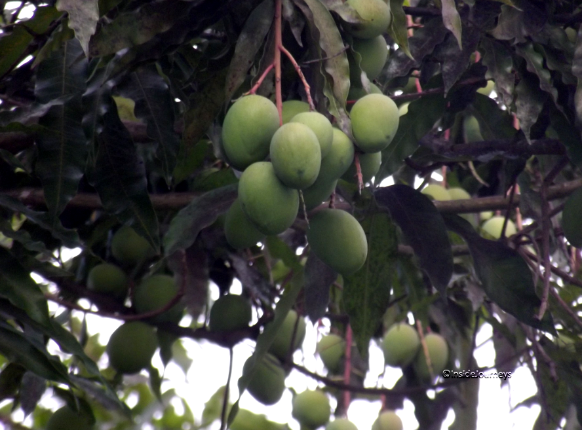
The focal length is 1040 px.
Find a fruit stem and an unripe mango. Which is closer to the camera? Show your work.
Fruit stem: at (347, 367), depth ≈ 166.1 cm
Unripe mango: at (249, 130), depth ≈ 104.0 cm
Compare the depths: 104.0 < 166.1
Answer: unripe mango
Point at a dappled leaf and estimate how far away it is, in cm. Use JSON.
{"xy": [371, 280], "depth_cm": 135.0}
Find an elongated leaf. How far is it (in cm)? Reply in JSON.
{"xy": [61, 125], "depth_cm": 121.5}
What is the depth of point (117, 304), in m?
1.521
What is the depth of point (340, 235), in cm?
112.0
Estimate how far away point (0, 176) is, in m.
1.355
